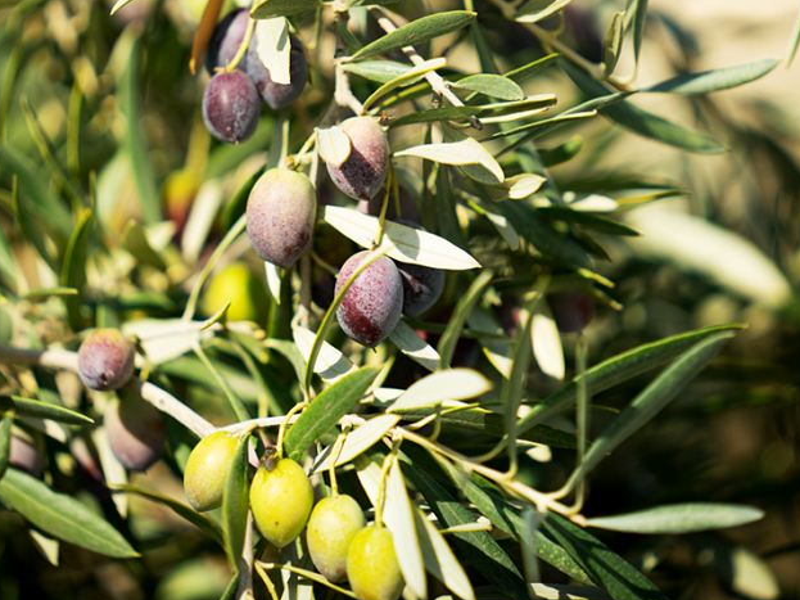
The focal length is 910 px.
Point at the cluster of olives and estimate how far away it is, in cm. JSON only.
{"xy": [244, 80], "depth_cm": 22.3}
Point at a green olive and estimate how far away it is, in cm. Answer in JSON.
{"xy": [280, 500], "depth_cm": 19.2}
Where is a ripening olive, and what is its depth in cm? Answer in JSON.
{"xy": [281, 216], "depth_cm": 20.2}
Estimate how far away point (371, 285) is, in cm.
19.4
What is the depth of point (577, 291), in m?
0.252
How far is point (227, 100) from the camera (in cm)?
22.0
